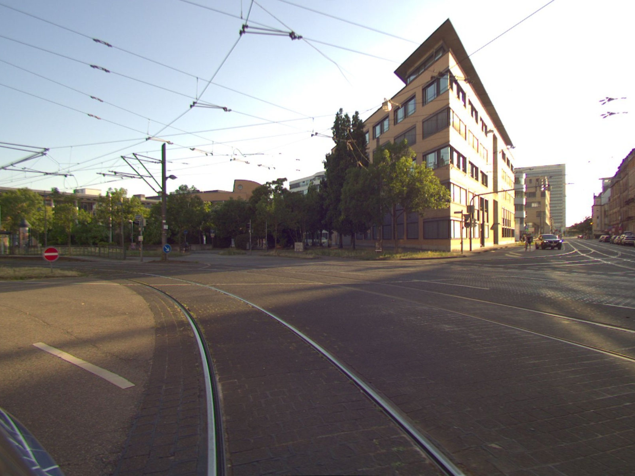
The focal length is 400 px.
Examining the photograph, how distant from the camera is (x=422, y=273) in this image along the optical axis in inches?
587

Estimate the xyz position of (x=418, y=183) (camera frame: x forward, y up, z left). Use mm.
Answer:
(31292, 4201, -8067)

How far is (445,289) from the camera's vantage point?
34.6ft

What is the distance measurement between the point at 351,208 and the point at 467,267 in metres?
16.0

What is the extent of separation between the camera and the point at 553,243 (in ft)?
137

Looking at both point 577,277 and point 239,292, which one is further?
point 577,277

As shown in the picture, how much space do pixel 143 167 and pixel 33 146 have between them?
604cm

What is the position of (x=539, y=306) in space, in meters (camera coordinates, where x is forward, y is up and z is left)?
(7.70, -1.33, -4.41)

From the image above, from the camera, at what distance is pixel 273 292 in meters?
10.6

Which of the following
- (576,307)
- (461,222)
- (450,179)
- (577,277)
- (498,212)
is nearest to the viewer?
(576,307)

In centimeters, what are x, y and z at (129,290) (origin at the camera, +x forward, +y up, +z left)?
(1154, -147, 536)

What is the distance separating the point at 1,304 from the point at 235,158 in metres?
12.6

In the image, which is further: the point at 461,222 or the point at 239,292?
the point at 461,222

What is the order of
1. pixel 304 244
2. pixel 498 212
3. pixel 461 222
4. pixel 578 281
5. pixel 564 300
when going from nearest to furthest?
pixel 564 300
pixel 578 281
pixel 461 222
pixel 304 244
pixel 498 212

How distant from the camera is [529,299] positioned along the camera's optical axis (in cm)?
861

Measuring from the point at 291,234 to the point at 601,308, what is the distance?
4713cm

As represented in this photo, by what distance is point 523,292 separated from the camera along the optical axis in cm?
977

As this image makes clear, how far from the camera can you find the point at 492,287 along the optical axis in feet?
34.9

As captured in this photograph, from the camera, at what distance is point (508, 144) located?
1793 centimetres

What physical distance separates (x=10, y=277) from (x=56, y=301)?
1018 cm

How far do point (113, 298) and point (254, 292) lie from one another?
3.48 m

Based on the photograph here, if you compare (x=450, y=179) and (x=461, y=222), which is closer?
(x=450, y=179)

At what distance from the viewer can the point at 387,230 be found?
5215 cm
